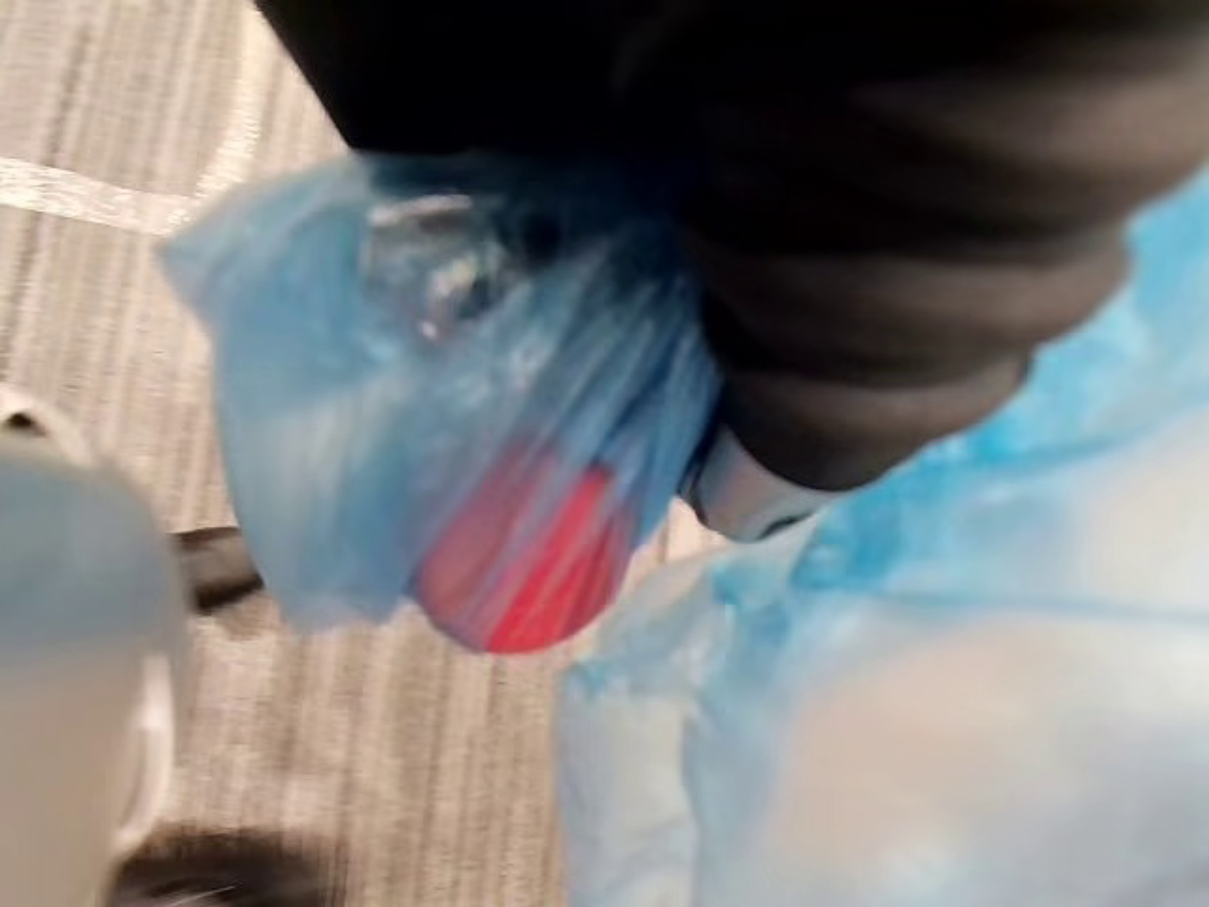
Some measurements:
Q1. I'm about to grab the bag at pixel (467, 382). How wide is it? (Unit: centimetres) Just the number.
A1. 7.1

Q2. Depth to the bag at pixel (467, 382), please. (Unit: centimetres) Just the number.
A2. 7.1

